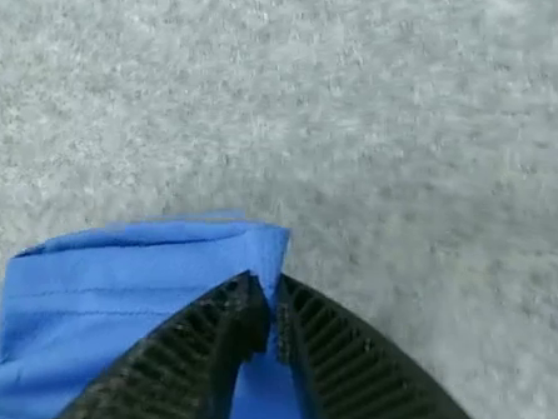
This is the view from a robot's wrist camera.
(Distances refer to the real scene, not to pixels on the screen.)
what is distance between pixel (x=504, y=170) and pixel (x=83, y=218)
About 15.3 centimeters.
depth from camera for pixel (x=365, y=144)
20.3 centimeters from the camera.
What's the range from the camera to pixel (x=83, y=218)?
Looks like 21.2 centimeters.
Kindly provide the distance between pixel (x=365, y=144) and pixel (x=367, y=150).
Close to 0.2 centimeters.
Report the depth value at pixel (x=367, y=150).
20.3 centimeters.
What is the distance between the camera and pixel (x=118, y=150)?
I'd say 21.2 centimeters.
